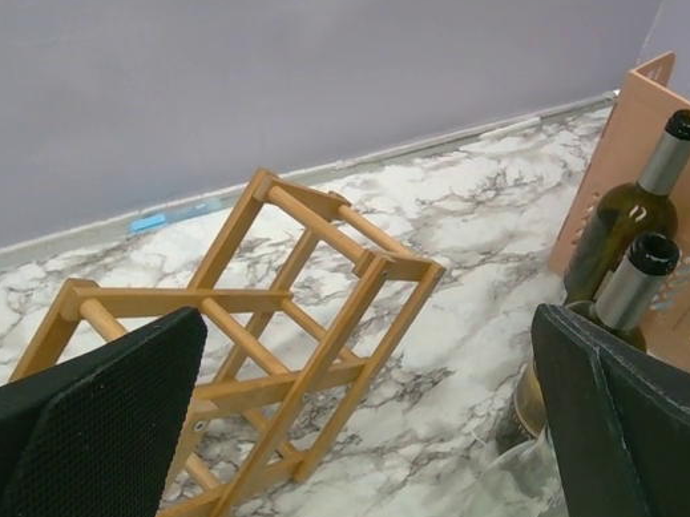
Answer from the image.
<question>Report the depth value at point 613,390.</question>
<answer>9.7 cm</answer>
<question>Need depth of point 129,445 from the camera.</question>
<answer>11.0 cm</answer>
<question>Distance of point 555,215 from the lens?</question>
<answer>76.3 cm</answer>
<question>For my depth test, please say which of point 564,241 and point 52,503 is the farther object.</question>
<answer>point 564,241</answer>
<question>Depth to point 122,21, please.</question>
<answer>58.1 cm</answer>
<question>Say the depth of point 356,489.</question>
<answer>52.4 cm</answer>
